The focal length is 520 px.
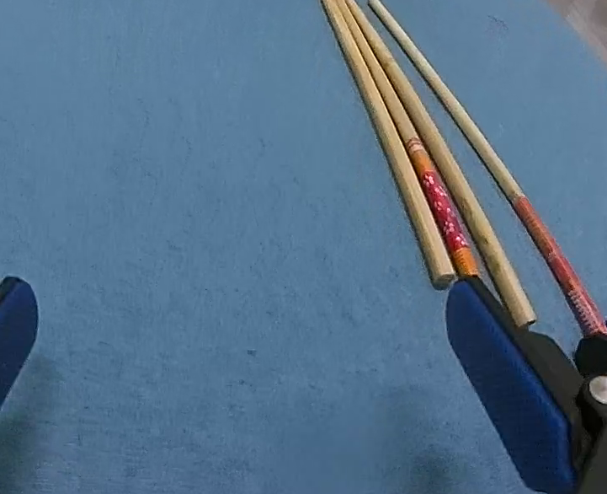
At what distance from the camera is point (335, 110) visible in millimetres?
215

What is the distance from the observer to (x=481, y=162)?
0.715 ft

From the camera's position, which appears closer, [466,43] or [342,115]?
[342,115]

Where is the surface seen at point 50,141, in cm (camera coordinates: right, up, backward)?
(-9.2, 3.6, -16.9)

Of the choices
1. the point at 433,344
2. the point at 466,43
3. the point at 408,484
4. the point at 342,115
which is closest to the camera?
the point at 408,484

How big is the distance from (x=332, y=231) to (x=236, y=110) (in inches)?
2.61

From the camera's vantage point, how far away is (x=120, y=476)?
115mm

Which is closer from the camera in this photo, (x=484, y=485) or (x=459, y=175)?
(x=484, y=485)

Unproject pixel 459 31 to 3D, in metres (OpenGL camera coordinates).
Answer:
(0.099, 0.128, -0.290)

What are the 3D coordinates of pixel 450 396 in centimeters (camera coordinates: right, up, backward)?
(4.5, -4.6, -14.9)

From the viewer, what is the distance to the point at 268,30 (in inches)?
9.51

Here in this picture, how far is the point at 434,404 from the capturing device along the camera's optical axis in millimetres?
146

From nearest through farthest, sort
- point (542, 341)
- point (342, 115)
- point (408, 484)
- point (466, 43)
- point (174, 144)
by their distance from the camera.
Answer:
point (542, 341) → point (408, 484) → point (174, 144) → point (342, 115) → point (466, 43)

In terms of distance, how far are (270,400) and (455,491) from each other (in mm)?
59

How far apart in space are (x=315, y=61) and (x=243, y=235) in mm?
110

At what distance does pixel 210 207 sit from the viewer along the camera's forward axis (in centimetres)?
17.0

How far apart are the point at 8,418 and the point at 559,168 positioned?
0.800ft

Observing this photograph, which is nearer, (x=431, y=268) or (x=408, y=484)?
(x=408, y=484)

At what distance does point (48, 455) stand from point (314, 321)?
84 millimetres

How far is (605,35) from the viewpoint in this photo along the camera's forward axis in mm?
1722

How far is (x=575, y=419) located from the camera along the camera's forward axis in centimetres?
7.4

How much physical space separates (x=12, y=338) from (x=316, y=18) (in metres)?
0.23

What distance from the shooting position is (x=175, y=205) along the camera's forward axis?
16.7 centimetres
